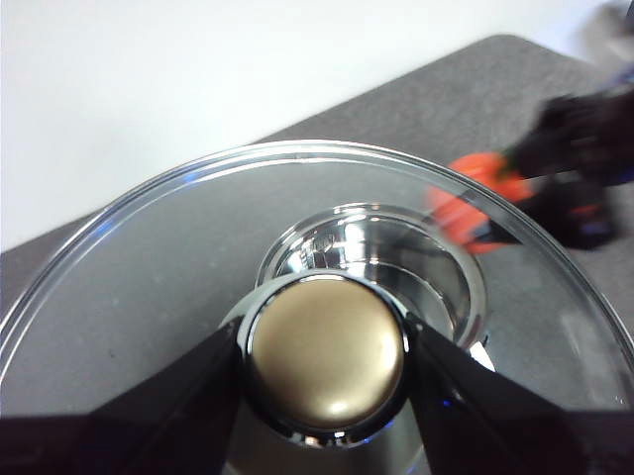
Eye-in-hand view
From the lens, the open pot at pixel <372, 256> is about 20 inches away.
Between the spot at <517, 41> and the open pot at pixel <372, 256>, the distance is 35 inches.
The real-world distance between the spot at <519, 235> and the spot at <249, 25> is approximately 25 inches.
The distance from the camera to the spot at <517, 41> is 43 inches.
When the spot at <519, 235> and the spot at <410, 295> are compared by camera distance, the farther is the spot at <410, 295>.
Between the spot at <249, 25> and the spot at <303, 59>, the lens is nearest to the spot at <249, 25>.
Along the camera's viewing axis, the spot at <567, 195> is 12 inches out.
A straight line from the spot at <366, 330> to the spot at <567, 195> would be 10 inches long.
